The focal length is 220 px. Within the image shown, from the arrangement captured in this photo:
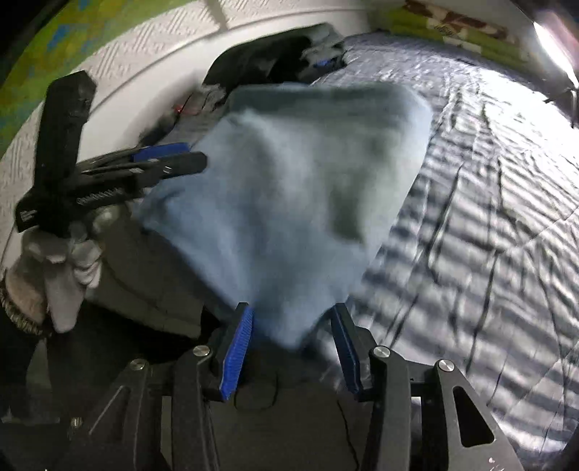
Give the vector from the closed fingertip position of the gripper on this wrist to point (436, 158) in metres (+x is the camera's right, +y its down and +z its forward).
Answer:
(0.142, -0.122, 0.039)

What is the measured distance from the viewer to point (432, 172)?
6.36 inches

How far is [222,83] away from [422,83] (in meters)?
0.39

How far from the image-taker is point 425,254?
13.0cm

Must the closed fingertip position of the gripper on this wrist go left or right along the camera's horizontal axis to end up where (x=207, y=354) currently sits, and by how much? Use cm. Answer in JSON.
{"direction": "left", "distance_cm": 3.1}

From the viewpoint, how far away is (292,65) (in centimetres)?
28.1

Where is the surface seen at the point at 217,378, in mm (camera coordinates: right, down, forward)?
(-24, 43, 62)

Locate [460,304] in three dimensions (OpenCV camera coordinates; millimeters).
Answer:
(107, 36, 105)

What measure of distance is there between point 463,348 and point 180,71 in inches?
33.61

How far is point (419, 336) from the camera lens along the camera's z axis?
0.10 meters

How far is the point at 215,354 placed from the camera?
0.07 m

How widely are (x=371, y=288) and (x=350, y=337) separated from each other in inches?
2.17

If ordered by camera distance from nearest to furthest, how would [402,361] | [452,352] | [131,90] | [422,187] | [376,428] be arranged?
1. [376,428]
2. [402,361]
3. [452,352]
4. [422,187]
5. [131,90]

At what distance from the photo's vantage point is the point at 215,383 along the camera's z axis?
59 mm

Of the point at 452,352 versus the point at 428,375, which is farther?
the point at 452,352

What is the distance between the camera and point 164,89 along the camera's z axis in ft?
1.57

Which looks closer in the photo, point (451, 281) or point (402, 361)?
point (402, 361)

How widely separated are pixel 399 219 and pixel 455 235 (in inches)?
1.81

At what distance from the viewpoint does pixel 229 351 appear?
7.5cm

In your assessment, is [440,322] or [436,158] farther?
[436,158]

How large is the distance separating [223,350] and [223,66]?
45.6cm

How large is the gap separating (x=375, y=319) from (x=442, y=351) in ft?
0.16

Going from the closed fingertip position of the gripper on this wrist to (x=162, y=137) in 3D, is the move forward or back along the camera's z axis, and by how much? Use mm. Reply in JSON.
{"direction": "forward", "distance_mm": 339}

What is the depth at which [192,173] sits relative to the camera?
0.552 feet

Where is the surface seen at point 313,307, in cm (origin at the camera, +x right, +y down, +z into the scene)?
(1.4, 3.4, 12.1)

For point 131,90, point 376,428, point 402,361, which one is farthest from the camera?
point 131,90

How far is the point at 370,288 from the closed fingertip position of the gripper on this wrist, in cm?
5.1
